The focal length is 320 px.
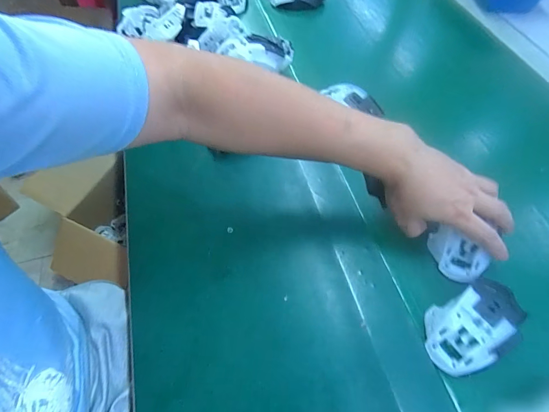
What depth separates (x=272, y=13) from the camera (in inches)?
26.98

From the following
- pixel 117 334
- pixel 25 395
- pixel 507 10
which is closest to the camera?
pixel 25 395

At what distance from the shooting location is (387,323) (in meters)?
0.343

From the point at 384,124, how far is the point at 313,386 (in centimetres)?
27.2

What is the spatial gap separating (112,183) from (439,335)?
1.072m

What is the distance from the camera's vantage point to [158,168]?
43.8 cm

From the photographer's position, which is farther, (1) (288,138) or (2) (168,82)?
(1) (288,138)

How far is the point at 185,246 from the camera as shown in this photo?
392 millimetres

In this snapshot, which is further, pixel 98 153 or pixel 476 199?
pixel 476 199

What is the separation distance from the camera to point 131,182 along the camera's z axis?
424 millimetres

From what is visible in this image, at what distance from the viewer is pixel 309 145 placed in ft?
1.004

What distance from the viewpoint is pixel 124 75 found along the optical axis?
0.228 metres

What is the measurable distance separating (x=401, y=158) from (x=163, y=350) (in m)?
0.319

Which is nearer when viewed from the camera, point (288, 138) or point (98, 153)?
point (98, 153)

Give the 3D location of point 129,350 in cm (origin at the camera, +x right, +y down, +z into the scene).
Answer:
(-18.8, 18.7, 40.8)

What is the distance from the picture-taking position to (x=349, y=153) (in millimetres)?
309

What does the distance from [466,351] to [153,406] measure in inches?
12.53

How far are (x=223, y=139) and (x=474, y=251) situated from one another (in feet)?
1.017

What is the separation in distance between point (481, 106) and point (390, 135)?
857 mm

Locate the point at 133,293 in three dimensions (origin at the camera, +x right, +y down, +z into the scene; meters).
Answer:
(-0.163, 0.101, 0.365)

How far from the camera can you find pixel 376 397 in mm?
306

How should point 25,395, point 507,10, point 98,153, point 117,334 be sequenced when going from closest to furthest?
point 98,153 < point 25,395 < point 117,334 < point 507,10

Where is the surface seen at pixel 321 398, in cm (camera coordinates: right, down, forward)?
(4.6, 19.0, 31.1)
